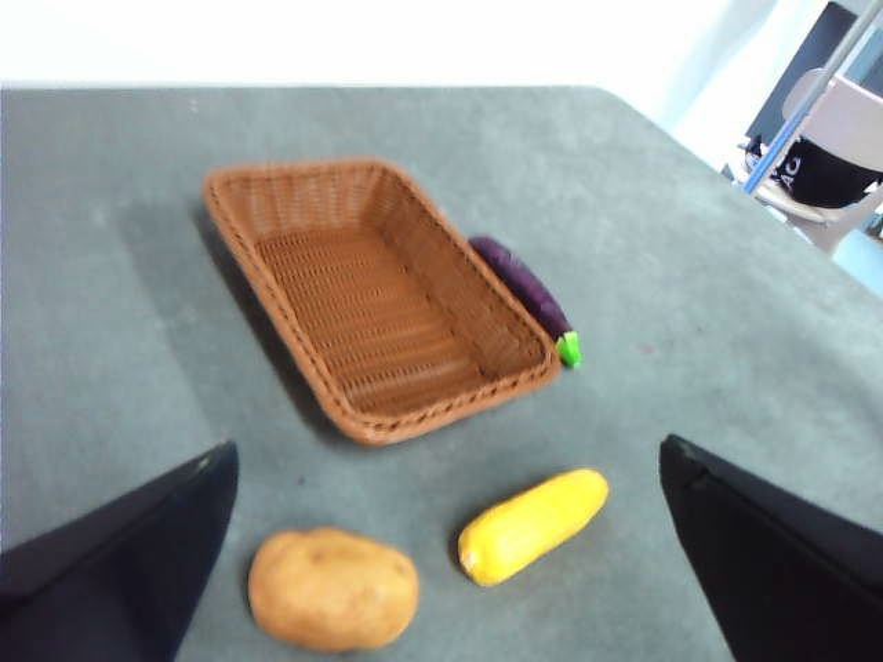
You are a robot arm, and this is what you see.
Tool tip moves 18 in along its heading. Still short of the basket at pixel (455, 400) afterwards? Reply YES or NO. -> NO
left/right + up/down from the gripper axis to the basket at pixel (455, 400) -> 0.1 in right; 4.9 in down
